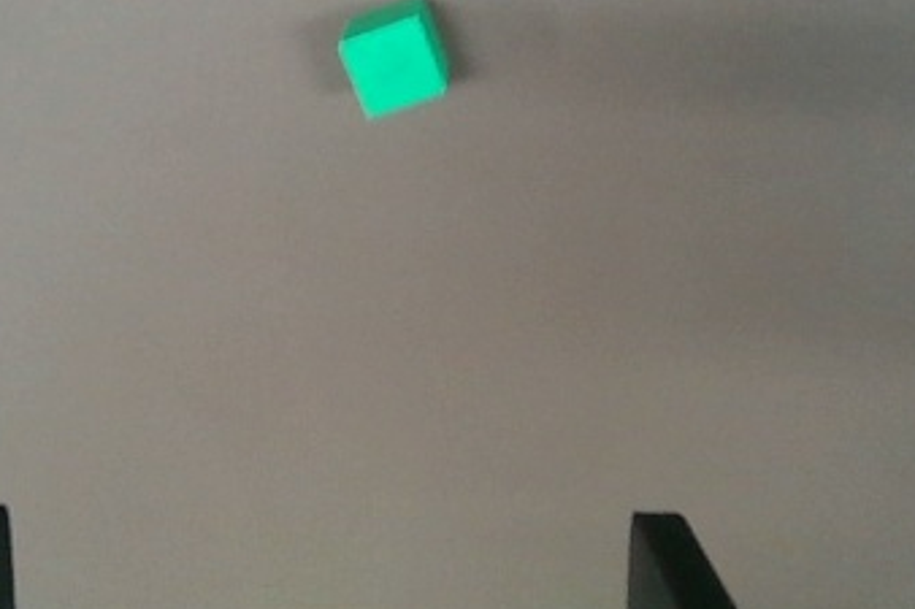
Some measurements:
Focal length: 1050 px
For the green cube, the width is 0.039 m.
